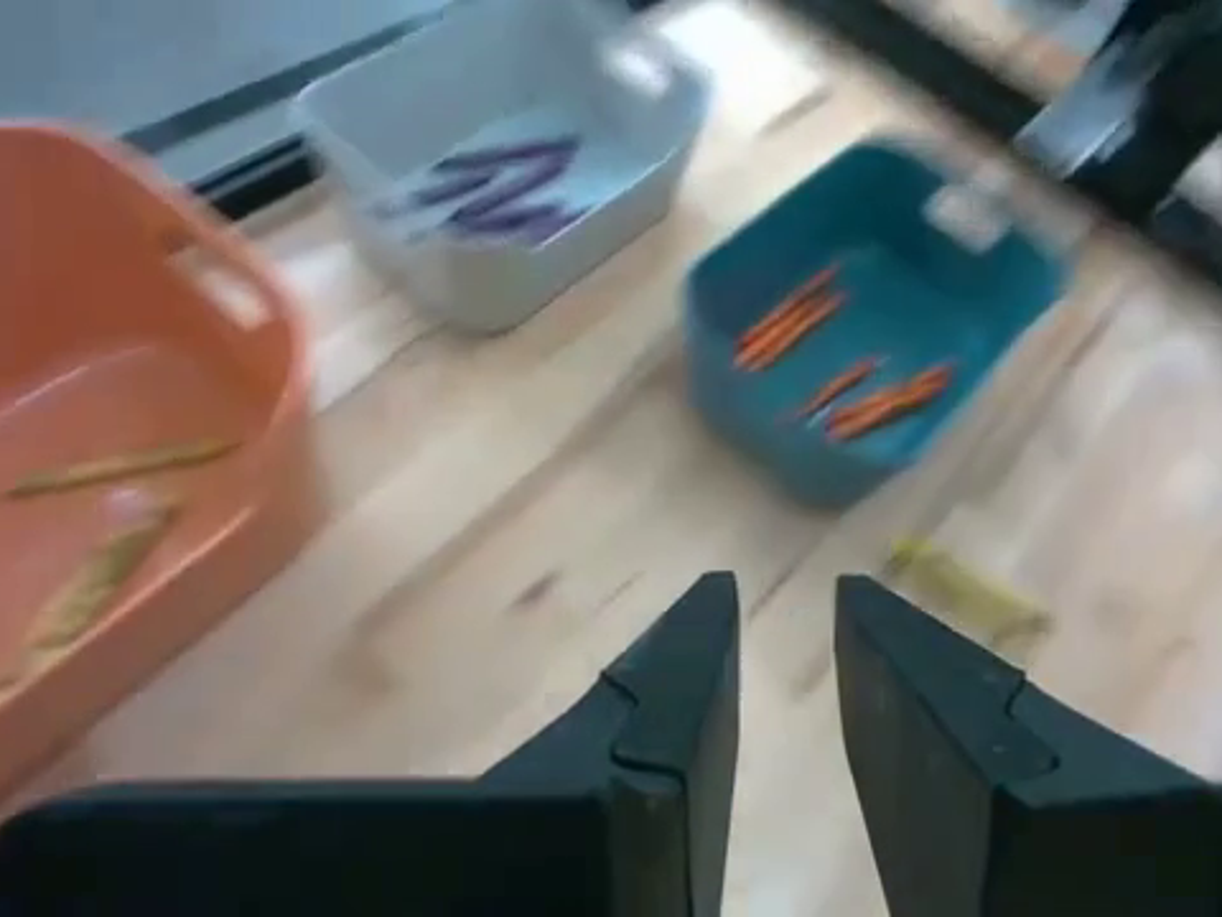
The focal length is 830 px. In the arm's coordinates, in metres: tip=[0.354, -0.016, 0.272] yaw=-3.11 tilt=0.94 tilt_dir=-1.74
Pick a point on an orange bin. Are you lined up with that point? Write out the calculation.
Orange bin: pixel (100, 342)
Going straight down, the gripper lands at: (573, 863)
Gap right in the picture ≈ -0.247 m
Gap up in the picture ≈ 0.219 m
Picture right, in the arm's axes = (cos(yaw), sin(yaw)) = (cos(-3.11), sin(-3.11)) = (-1.000, -0.032)
Picture up, in the arm's axes = (-sin(yaw), cos(yaw)) = (0.032, -1.000)
Move = gap right · picture right + gap up · picture up = -0.247 · (-1.000, -0.032) + 0.219 · (0.032, -1.000) = (0.254, -0.211) m
Target = tip + move = (0.354, -0.016) + (0.254, -0.211) = (0.608, -0.227) m
Distance to move = √(0.254² + (-0.211)²) = 0.330 m
Lined up (within 0.02 m)? 0.330 ≥ 0.02, so no
